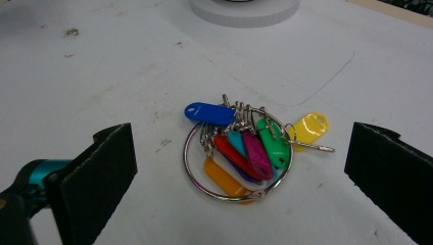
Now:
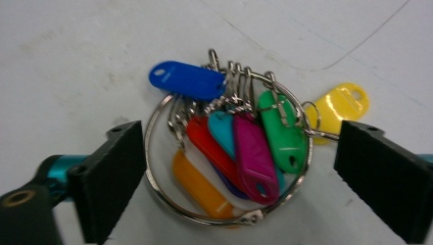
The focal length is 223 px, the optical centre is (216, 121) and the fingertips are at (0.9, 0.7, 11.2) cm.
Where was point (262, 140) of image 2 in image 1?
[261, 147]
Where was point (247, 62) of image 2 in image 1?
[248, 102]
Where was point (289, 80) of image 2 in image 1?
[276, 112]
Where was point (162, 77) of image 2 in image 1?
[194, 112]
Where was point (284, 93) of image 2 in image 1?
[273, 119]
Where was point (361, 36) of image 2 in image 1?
[321, 83]
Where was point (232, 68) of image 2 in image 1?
[238, 106]
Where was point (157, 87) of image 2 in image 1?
[190, 119]
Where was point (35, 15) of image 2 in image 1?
[100, 76]
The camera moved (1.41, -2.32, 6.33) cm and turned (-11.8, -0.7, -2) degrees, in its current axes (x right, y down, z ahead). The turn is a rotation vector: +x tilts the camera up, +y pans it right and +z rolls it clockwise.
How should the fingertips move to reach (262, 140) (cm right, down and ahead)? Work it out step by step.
Match in image 1: (261, 147)
Lens distortion: small
Corrected for the turn = (261, 147) rotated by (11.8, 0.7, 2) degrees = (264, 103)
Parallax in y = 103 - 140 = -37 px
Pixels from centre = 103 - 121 = -18 px
Depth = (focal length * move down - pixels from centre * move ahead) / parallax = (223 * (-2.32) - (-18) * 6.33) / (-37) = (-517.36 - (-113.94)) / (-37) = -403.42 / (-37) = 10.9 cm
Right of the camera = (x - centre x) * depth / focal length = (262 - 216) * 10.9 / 223 = 2.2 cm
Down from the camera = (y - centre y) * depth / focal length = (140 - 121) * 10.9 / 223 = 0.9 cm
Offset = (right, down, depth) - fingertips = (2.2, 0.9, 10.9) - (0.9, 0.7, 11.2) = (1.3, 0.2, -0.3) cm
Between the fingers? yes
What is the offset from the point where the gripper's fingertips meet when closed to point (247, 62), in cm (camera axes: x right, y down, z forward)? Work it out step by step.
Match in image 1: (248, 102)
Lens distortion: small
Corrected for the turn = (248, 102) rotated by (11.8, 0.7, 2) degrees = (254, 55)
Parallax in x = 254 - 247 = 7 px, too small to triangulate
Estimated depth ≈ 14.3 cm
Right of the camera = (x - centre x) * depth / focal length = (247 - 216) * 14.3 / 223 = 2.0 cm
Down from the camera = (y - centre y) * depth / focal length = (62 - 121) * 14.3 / 223 = -3.8 cm
Offset = (right, down, depth) - fingertips = (2.0, -3.8, 14.3) - (0.9, 0.7, 11.2) = (1.1, -4.5, 3.1) cm
Between the fingers? no
